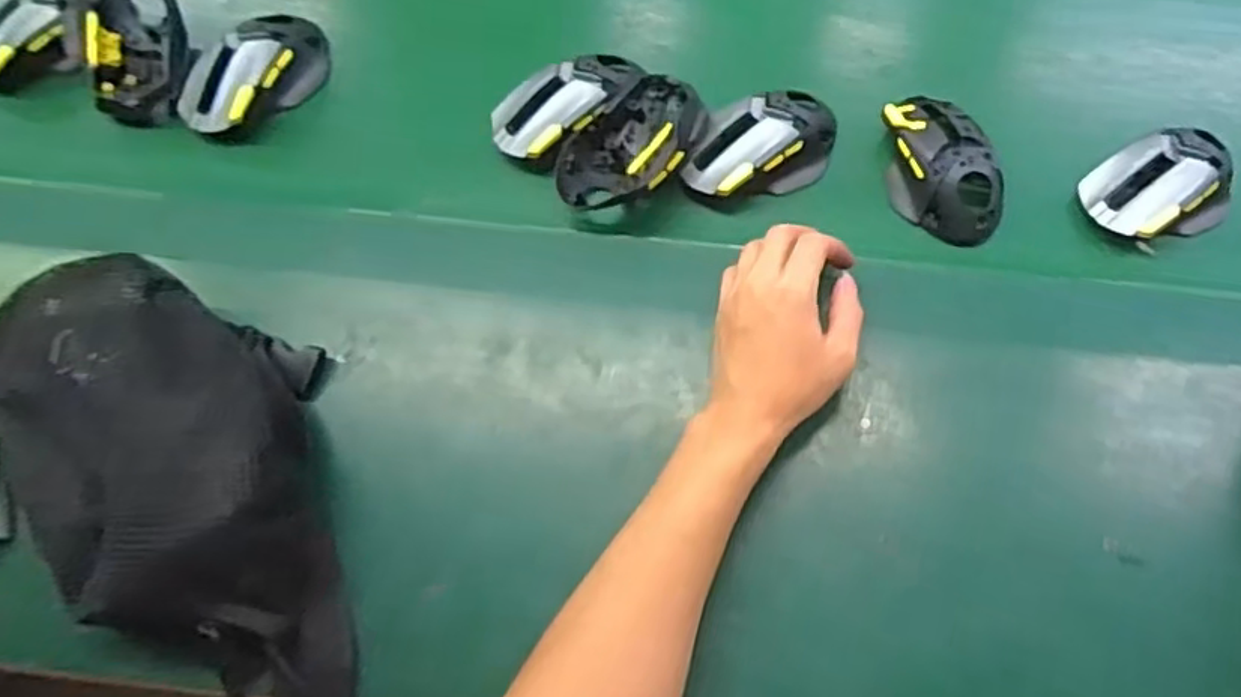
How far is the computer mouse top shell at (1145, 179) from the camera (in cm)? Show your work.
Edges: (1077, 185), (1230, 185)
Actual span ≈ 10.4 cm
Span in pixels = 1230 - 1077 = 153 px
Focal length ≈ 870 px
Distance = focal length · actual span / span in pixels = 870 · 10.4 / 153 = 59.1 cm
